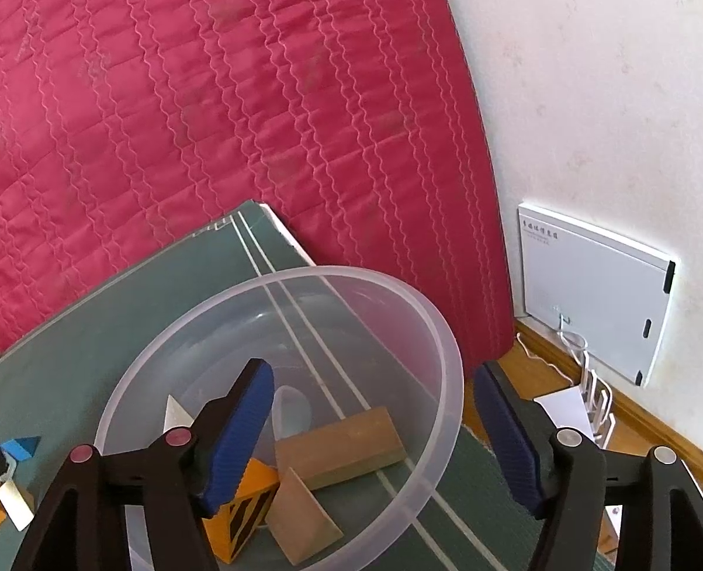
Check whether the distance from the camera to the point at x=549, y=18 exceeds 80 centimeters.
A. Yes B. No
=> B
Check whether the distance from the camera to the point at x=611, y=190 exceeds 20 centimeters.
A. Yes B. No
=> A
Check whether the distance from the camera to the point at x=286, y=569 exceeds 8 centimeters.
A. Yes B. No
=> A
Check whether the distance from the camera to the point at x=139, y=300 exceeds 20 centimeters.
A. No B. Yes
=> B
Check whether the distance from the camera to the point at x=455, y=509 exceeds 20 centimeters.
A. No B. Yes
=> A
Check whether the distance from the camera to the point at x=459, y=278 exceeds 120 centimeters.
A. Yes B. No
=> B
